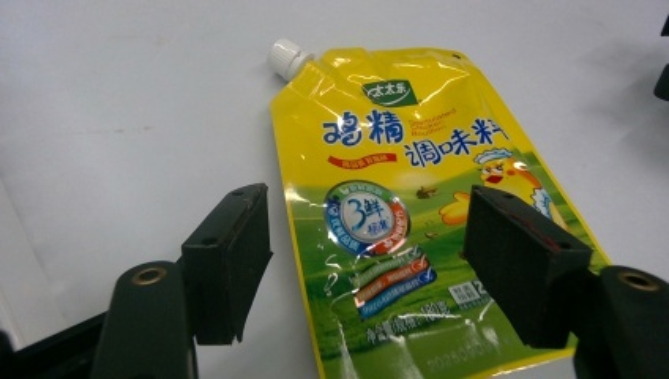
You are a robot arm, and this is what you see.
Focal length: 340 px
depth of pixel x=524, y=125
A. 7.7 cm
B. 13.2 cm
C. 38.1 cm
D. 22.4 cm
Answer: D
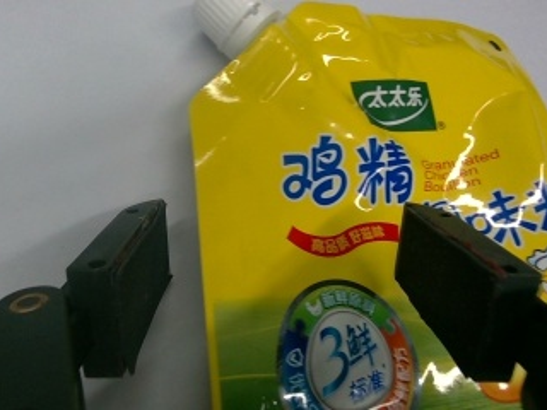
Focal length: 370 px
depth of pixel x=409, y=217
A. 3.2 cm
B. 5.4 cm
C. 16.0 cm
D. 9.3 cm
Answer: D
